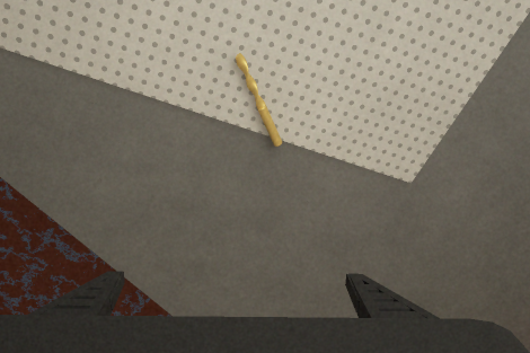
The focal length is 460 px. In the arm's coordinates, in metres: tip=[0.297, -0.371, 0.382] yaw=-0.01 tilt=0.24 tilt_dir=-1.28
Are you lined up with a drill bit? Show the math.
Drill bit: pixel (259, 102)
Where the gripper would land: (213, 35)
Error right in the image ≈ 0.043 m
Error up in the image ≈ -0.059 m
Image right, in the arm's axes = (cos(yaw), sin(yaw)) = (cos(-0.01), sin(-0.01)) = (1.000, -0.010)
Image up, in the arm's axes = (-sin(yaw), cos(yaw)) = (0.010, 1.000)
Move = error right · image right + error up · image up = 0.043 · (1.000, -0.010) + (-0.059) · (0.010, 1.000) = (0.042, -0.059) m
New position = tip + move = (0.297, -0.371) + (0.042, -0.059) = (0.339, -0.430) m
Length of the move = √(0.042² + (-0.059)²) = 0.072 m
Lined up (within 0.02 m)? 0.072 ≥ 0.02, so no
